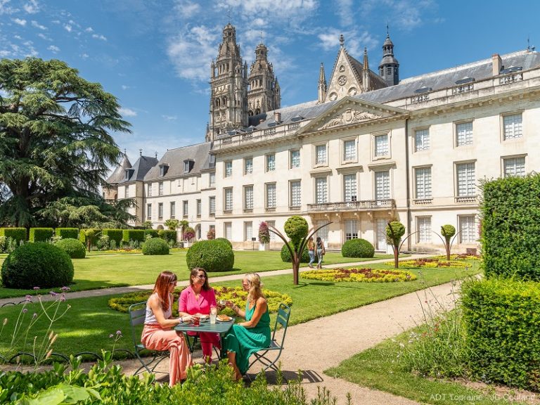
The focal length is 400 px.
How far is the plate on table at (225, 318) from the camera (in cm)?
492.6
